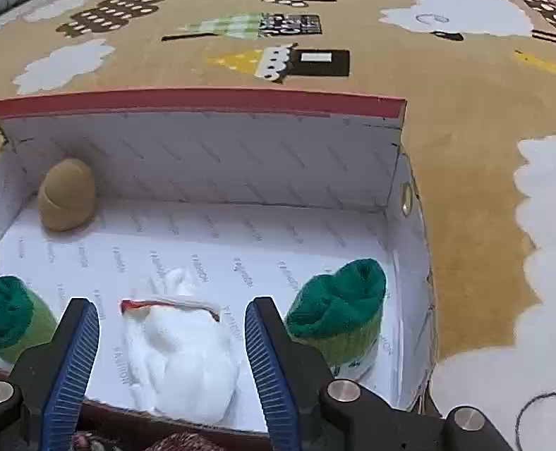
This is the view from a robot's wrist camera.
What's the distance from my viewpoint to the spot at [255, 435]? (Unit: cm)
14.8

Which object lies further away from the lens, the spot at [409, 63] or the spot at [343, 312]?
spot at [409, 63]

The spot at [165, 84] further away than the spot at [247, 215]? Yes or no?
Yes.

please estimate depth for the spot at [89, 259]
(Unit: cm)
26.3

